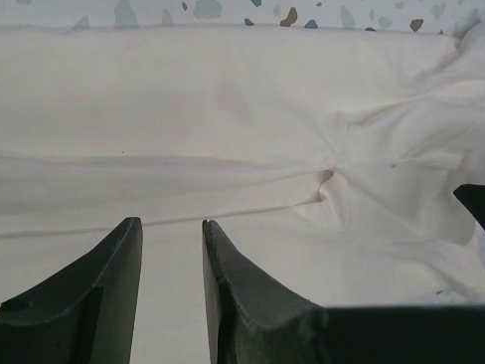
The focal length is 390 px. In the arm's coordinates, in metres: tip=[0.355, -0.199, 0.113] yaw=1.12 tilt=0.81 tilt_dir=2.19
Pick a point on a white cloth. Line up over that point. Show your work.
White cloth: at (326, 143)
Where the gripper would land: (103, 178)
Offset right in the image ≈ 0.170 m
Offset up in the image ≈ 0.014 m
Image right, in the arm's axes = (cos(yaw), sin(yaw)) = (cos(1.12), sin(1.12)) = (0.436, 0.900)
Image up, in the arm's axes = (-sin(yaw), cos(yaw)) = (-0.900, 0.436)
Move = offset right × image right + offset up × image up = 0.170 × (0.436, 0.900) + 0.014 × (-0.900, 0.436) = (0.062, 0.159) m
New position = tip + move = (0.355, -0.199) + (0.062, 0.159) = (0.417, -0.040) m
Length of the move = √(0.062² + 0.159²) = 0.171 m
Lined up before moving (within 0.02 m)? 0.171 ≥ 0.02, so no
